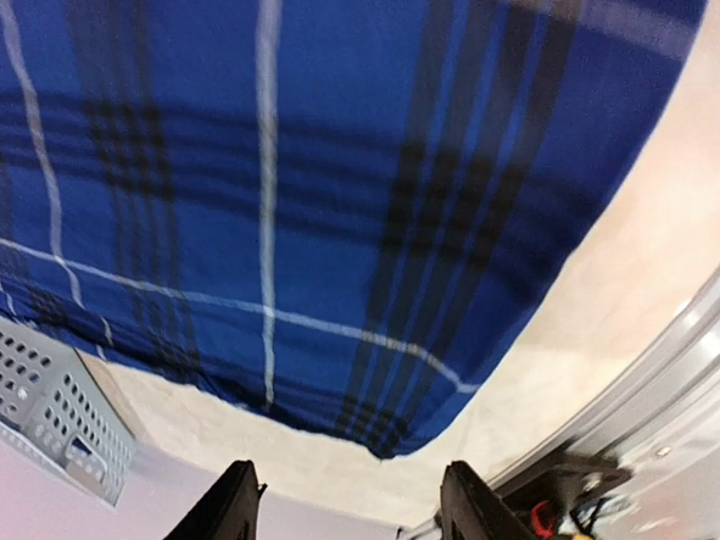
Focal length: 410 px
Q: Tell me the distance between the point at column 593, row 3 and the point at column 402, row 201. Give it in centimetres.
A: 7.5
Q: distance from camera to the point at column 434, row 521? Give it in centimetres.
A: 34.6
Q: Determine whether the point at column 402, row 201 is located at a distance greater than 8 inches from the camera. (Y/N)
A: N.
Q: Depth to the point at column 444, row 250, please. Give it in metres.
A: 0.126
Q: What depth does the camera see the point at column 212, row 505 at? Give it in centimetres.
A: 6.9
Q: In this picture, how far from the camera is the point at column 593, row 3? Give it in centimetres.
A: 6.9
